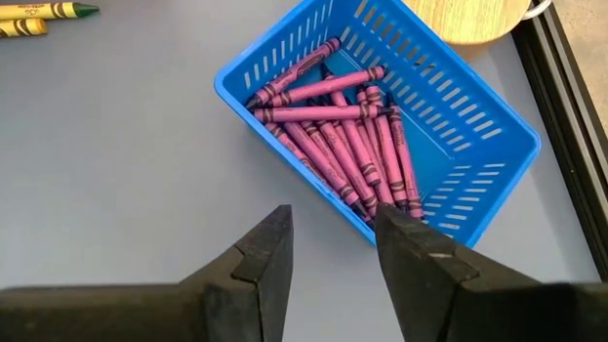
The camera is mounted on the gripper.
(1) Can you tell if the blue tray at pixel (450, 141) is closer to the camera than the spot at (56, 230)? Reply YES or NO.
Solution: NO
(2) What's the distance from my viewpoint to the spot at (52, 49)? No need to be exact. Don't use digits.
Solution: nineteen centimetres
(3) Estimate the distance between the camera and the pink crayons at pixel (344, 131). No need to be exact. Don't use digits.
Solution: twenty-one centimetres
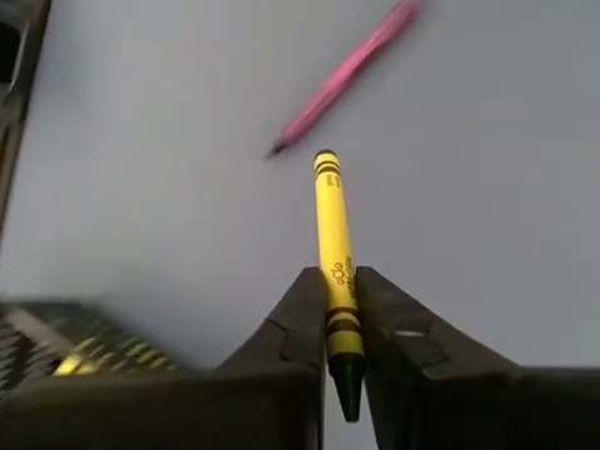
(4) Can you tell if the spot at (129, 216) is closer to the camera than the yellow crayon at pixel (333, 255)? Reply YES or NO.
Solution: NO
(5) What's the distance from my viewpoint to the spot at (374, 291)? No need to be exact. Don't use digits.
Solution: nine centimetres
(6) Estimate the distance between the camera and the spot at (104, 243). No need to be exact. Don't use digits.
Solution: twenty-three centimetres
